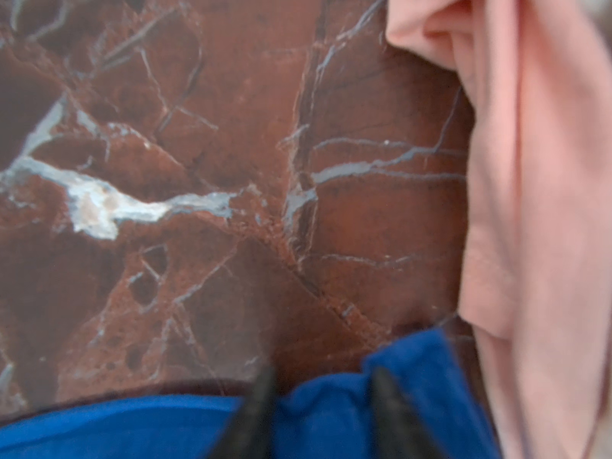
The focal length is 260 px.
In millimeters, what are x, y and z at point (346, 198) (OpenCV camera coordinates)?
(15, -11, 95)

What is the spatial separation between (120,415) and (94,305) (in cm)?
4.2

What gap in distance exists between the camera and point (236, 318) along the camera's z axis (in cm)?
10.0

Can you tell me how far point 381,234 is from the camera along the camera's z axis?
9.4cm

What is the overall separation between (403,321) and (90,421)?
12.7 cm

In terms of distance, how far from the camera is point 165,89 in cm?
10.1

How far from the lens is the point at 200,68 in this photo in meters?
0.099

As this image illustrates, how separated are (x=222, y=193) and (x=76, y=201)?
0.058 meters

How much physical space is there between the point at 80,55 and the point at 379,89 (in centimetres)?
11.4

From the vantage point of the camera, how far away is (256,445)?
6.3 cm

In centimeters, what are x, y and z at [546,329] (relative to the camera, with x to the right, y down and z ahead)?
(6.3, 2.5, 6.4)

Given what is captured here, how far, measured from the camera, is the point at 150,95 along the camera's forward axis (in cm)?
10.2

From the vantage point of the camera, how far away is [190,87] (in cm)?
10.0

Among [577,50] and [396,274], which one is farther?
[396,274]

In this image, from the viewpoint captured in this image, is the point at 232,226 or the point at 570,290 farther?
the point at 232,226

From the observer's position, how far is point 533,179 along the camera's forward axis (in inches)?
2.36

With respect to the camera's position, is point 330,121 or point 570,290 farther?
point 330,121

